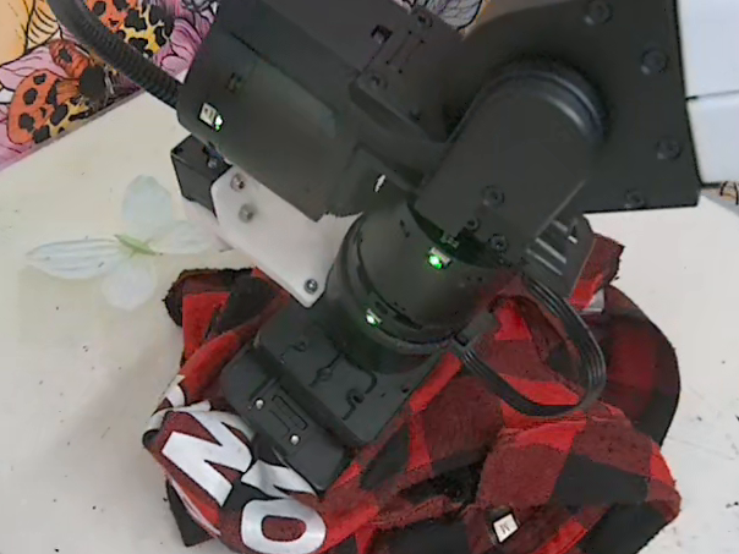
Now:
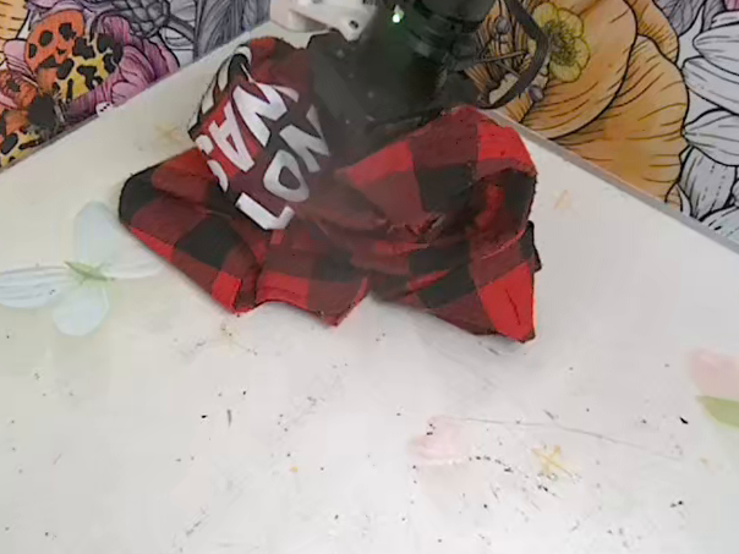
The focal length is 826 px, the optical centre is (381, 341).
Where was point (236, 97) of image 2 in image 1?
hidden
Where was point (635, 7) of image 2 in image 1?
out of view
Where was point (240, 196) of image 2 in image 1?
hidden
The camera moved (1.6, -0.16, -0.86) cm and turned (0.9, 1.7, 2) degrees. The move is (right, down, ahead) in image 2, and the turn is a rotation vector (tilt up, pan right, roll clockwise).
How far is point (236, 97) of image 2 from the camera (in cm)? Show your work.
Same point in image 1: hidden, so can't triangulate
Estimated depth ≈ 48.9 cm
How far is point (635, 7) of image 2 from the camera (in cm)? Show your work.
Same point in image 1: out of view, so can't triangulate
Estimated depth ≈ 65.1 cm
